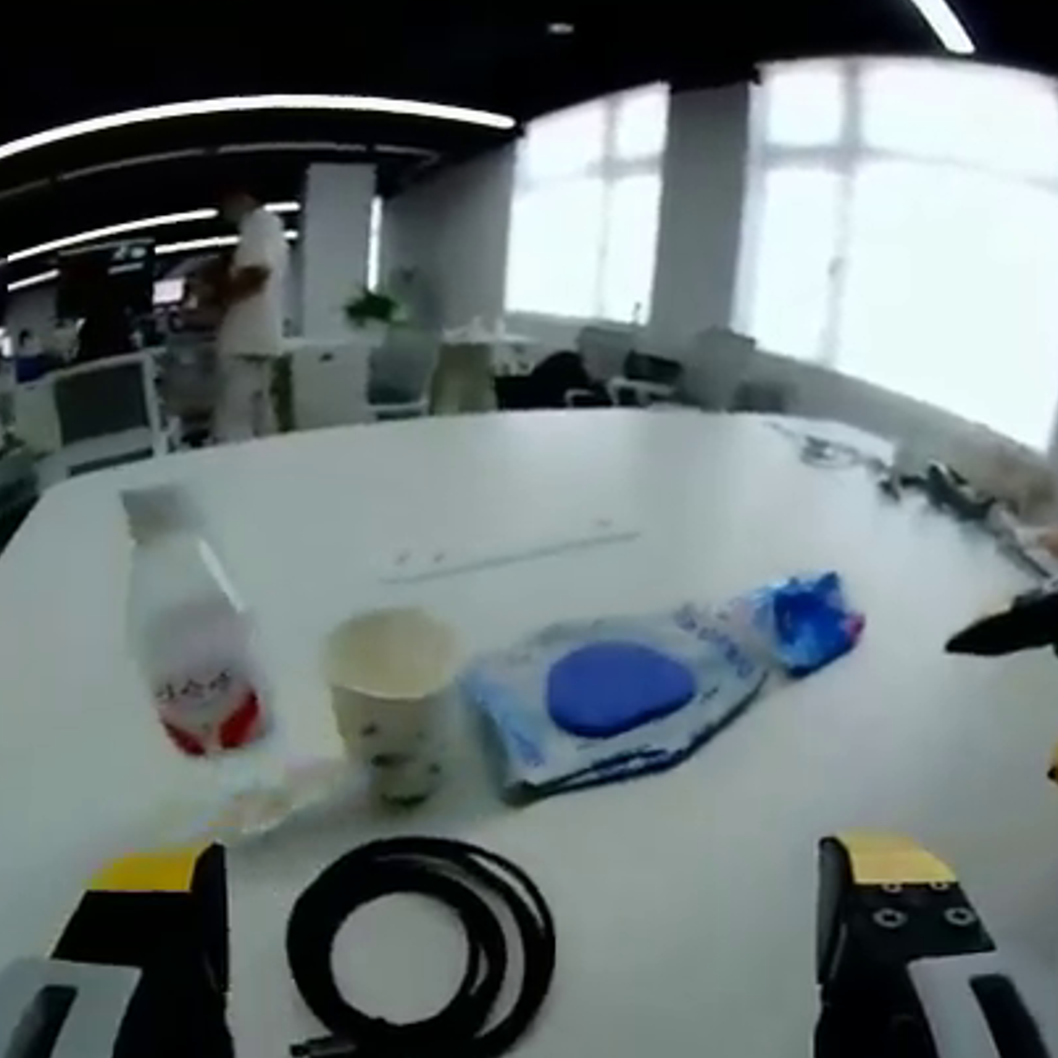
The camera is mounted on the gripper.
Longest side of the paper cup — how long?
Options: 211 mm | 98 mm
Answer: 98 mm
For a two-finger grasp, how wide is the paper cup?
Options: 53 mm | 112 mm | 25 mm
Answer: 53 mm
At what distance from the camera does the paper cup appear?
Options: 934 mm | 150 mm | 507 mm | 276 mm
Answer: 276 mm
